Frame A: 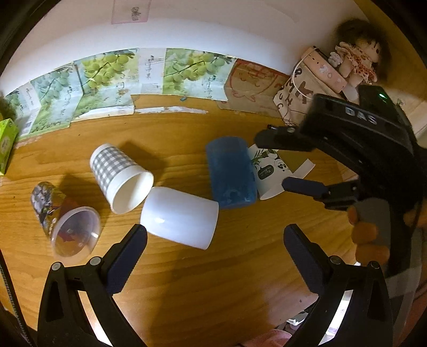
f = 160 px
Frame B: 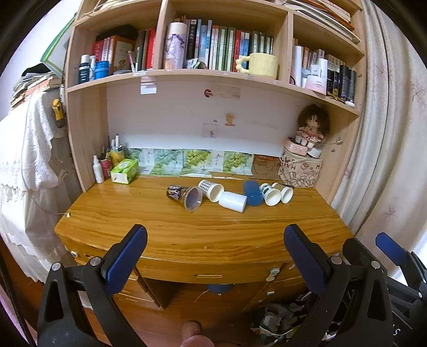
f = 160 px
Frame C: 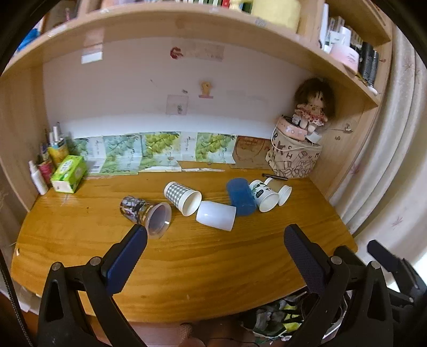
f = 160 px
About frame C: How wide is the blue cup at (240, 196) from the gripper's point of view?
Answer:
Edge to edge, the blue cup at (240, 196) spans 6.6 cm.
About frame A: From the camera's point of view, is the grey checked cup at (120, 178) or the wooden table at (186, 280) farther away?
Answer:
Of the wooden table at (186, 280) and the grey checked cup at (120, 178), the camera is farther from the wooden table.
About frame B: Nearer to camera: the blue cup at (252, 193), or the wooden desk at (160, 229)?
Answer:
In the depth comparison of the blue cup at (252, 193) and the wooden desk at (160, 229), the closer one is the wooden desk.
